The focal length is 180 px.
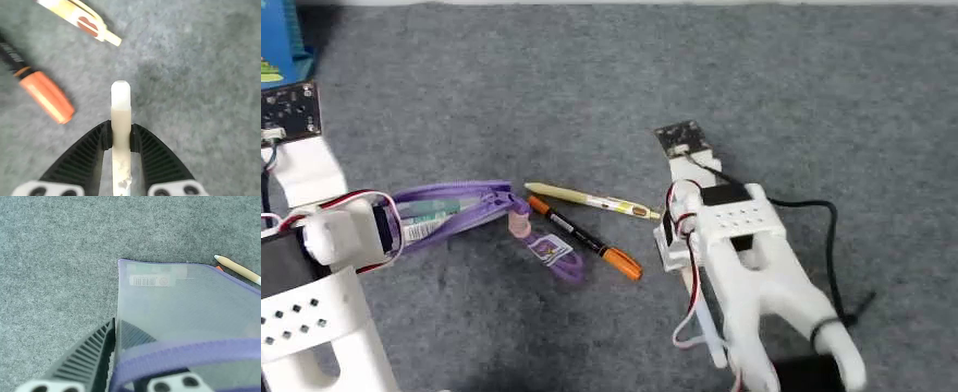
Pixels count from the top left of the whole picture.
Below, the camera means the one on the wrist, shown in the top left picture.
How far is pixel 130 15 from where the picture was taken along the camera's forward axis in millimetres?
124

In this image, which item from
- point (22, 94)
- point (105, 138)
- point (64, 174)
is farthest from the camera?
point (22, 94)

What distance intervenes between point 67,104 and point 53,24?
5.6 cm

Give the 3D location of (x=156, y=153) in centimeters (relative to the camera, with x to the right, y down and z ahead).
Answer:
(1.2, 3.0, 10.1)

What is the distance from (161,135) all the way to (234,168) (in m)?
0.069

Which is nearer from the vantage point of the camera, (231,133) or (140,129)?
(140,129)

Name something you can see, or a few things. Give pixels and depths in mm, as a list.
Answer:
- white pen (121,98): 121 mm

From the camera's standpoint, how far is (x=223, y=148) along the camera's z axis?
15.1cm

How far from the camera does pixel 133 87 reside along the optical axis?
0.138 meters

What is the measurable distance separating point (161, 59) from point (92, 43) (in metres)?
0.050

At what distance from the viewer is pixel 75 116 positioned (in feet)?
0.475

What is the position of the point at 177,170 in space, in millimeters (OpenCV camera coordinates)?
(20, 34, 88)

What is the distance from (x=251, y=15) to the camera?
0.123 metres

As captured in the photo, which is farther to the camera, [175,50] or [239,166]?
[239,166]

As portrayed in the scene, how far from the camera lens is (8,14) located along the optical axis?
0.124 m

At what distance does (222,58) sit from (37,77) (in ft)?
0.435

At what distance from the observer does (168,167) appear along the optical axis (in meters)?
0.090

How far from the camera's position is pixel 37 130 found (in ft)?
0.486
